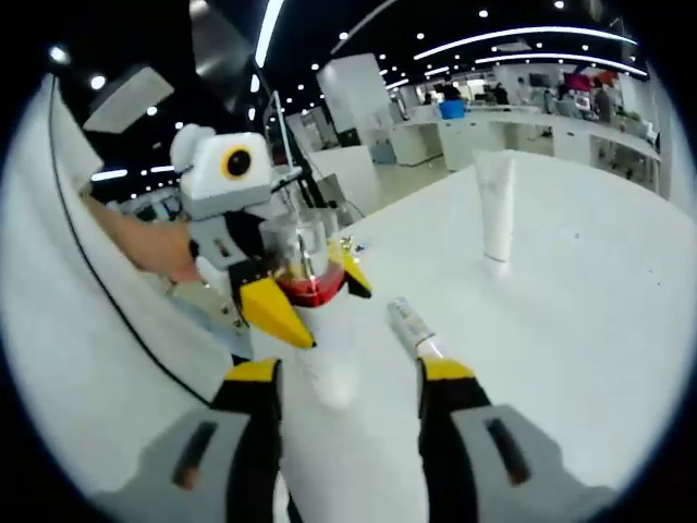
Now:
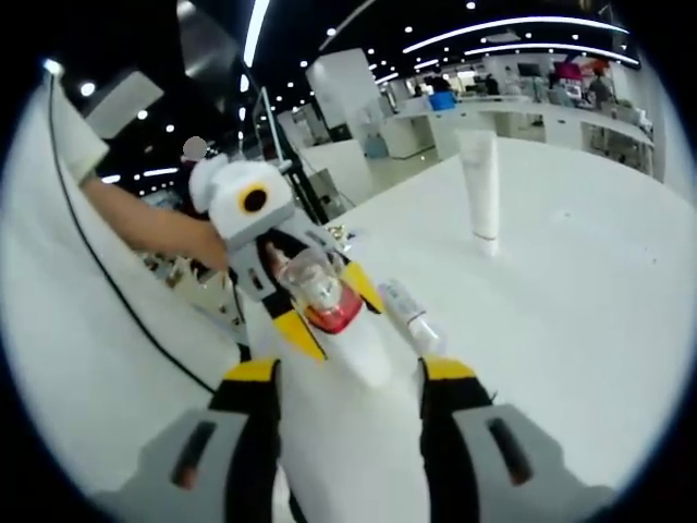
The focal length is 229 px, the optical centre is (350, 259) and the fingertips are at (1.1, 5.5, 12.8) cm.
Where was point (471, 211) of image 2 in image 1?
[484, 233]
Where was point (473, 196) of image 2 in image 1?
[487, 218]
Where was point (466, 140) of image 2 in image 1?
[484, 161]
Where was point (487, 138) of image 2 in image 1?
[506, 162]
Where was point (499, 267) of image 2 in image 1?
[508, 288]
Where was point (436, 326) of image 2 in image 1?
[444, 348]
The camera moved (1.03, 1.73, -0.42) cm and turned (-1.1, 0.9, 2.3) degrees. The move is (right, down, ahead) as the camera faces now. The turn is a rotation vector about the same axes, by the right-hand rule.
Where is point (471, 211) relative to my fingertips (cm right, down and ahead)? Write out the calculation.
Same point in image 1: (484, 233)
Lens distortion: large, but it has little effect on this depth
Corrected for the turn = (484, 233) rotated by (1.1, -0.9, -2.3) degrees = (478, 224)
Parallax in y = 224 - 211 = 13 px
Pixels from centre = 224 - 259 = -35 px
Depth = (focal length * move down - pixels from centre * move ahead) / parallax = (229 * 1.73 - (-35) * (-0.42)) / 13 = (396.17 - 14.7) / 13 = 381.47 / 13 = 29.3 cm
Right of the camera ~ 17.5 cm
Down from the camera ~ -6.8 cm
Offset = (right, down, depth) - fingertips = (17.5, -6.8, 29.3) - (1.1, 5.5, 12.8) = (16.4, -12.3, 16.5) cm
Between the fingers? no
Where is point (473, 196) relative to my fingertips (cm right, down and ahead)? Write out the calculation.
Same point in image 1: (487, 218)
Lens distortion: too large to triangulate
Depth by eye ~ 27.3 cm
Right of the camera ~ 16.9 cm
Down from the camera ~ -8.6 cm
Offset = (right, down, depth) - fingertips = (16.9, -8.6, 27.3) - (1.1, 5.5, 12.8) = (15.8, -14.1, 14.5) cm
Between the fingers? no
